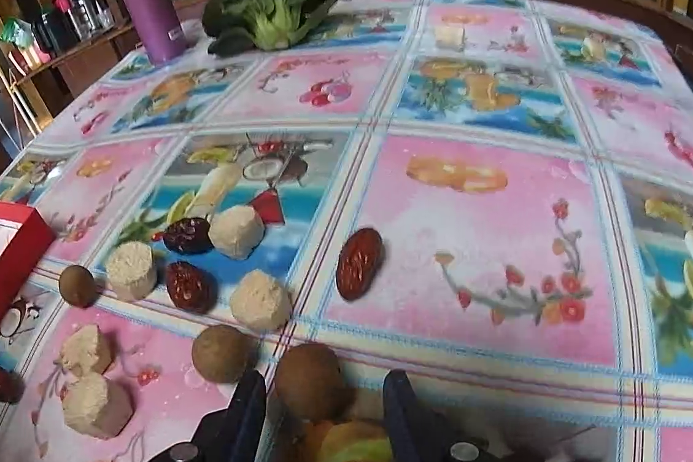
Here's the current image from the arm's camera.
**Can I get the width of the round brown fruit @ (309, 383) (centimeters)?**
2.2 cm.

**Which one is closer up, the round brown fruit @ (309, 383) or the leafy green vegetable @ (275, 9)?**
The round brown fruit.

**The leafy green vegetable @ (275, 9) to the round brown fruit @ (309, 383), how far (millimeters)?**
369 mm.

